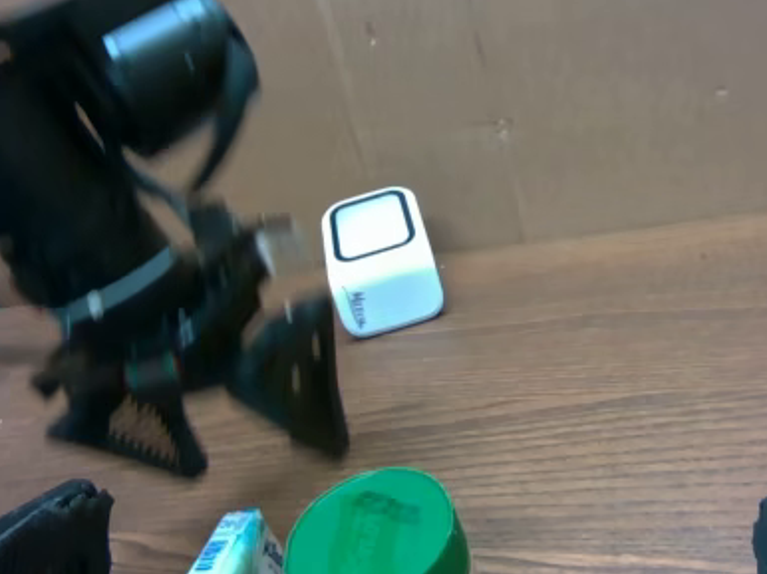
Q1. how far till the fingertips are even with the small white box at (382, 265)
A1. 0.419 m or so.

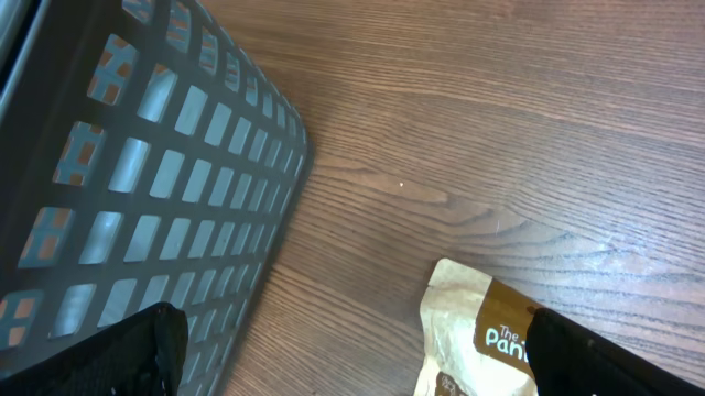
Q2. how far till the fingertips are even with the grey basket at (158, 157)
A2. 0.098 m or so.

